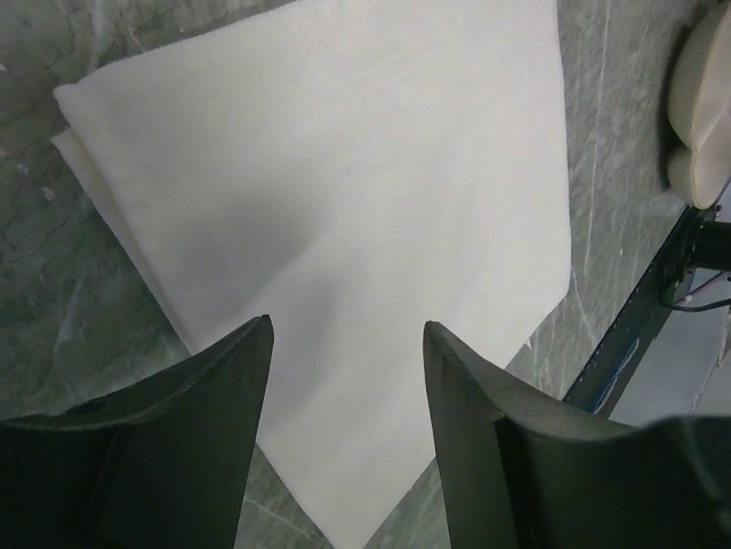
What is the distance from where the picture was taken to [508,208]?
0.963ft

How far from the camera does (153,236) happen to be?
0.508ft

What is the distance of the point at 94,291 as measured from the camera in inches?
5.76

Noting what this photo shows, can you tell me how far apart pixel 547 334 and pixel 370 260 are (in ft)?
0.741

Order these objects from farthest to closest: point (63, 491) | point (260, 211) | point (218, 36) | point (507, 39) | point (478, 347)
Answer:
point (478, 347) > point (507, 39) > point (260, 211) > point (218, 36) > point (63, 491)

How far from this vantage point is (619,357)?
0.507m

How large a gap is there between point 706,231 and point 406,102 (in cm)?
53.8

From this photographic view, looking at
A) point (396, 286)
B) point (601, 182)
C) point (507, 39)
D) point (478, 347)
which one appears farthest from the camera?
point (601, 182)

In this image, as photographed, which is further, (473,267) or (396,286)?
(473,267)

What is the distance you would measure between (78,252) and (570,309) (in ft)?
1.246

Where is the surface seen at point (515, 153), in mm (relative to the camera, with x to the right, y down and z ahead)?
(98, -80, 288)

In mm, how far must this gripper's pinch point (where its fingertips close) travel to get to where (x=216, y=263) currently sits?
60

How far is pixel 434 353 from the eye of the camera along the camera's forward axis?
12.9 centimetres

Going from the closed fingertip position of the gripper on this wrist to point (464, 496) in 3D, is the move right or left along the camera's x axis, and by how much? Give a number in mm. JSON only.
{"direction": "right", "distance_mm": 26}

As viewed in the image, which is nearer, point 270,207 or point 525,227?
point 270,207

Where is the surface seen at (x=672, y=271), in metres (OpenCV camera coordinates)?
(0.388, -0.007, 0.557)

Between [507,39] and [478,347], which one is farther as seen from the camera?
[478,347]

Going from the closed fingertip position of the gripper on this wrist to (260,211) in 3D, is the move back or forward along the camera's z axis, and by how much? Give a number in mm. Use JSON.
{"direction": "forward", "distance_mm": 31}

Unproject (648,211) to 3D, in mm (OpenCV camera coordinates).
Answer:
(308, -72, 480)

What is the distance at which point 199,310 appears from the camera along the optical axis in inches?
6.74

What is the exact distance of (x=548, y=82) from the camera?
299 millimetres

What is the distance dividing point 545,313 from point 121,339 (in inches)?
11.81

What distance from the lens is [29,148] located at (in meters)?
0.128

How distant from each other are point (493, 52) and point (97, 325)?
244 millimetres

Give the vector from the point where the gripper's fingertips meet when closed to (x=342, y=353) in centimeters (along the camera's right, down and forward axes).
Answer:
(-0.5, 2.1, 7.5)

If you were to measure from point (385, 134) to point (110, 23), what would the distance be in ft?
0.391

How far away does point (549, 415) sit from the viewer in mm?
74
